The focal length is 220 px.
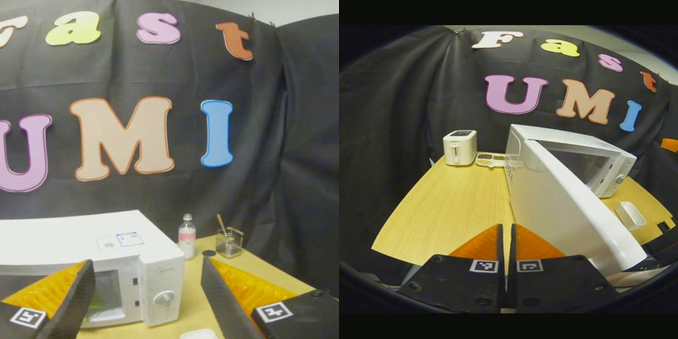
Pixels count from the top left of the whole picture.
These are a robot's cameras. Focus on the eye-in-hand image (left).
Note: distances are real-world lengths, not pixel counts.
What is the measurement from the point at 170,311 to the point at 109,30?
3.335 feet

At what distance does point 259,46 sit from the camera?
0.857 meters

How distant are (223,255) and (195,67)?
0.838 meters

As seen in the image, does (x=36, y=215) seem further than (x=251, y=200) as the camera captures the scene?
No

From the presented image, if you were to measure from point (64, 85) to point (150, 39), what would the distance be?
0.397 meters

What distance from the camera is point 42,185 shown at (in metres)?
0.625

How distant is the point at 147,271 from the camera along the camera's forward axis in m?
0.310

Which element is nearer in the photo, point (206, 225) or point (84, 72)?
point (84, 72)

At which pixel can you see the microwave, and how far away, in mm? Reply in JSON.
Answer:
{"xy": [76, 256], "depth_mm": 311}

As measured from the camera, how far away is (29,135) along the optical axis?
1.926 feet

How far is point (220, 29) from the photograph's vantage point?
0.773 meters

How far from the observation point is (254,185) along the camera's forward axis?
947 millimetres

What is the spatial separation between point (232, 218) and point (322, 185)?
1.561 ft

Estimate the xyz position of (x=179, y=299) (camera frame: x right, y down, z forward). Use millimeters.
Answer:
(31, 296, 347)

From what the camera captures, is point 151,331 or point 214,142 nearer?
point 151,331

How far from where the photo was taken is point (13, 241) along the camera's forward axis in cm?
33.2

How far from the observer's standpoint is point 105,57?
0.636 m

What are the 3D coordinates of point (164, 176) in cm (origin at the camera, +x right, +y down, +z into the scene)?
(-1.6, 3.0, 77.3)
